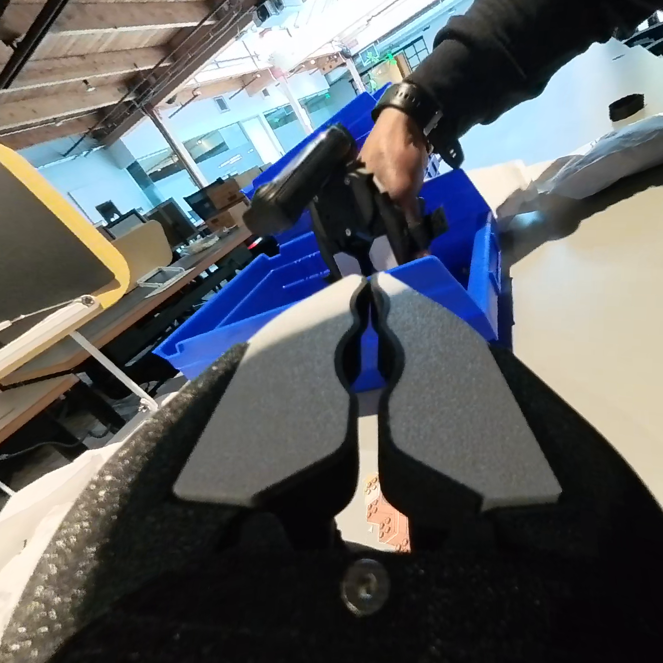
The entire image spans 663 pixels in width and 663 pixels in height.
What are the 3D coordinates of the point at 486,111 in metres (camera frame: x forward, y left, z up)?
(0.351, -0.146, 0.206)

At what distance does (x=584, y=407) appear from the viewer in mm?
219

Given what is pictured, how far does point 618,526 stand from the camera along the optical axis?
0.057 meters

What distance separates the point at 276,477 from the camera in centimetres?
6.8

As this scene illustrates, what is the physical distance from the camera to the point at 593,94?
0.944 meters

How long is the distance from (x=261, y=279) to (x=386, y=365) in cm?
44.9

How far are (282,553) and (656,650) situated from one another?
4.4 cm

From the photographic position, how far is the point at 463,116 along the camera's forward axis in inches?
13.73

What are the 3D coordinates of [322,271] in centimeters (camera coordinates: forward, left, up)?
(52.0, 0.8, 8.0)

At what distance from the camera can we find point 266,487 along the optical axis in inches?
2.62

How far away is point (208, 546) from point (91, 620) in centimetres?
1.4

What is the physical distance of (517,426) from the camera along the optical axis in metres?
0.072

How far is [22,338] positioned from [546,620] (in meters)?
0.528

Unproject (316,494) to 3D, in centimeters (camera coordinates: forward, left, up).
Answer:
(7.1, 0.2, -2.8)

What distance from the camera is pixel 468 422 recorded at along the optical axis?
2.91 inches

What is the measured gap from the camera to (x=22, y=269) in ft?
1.561
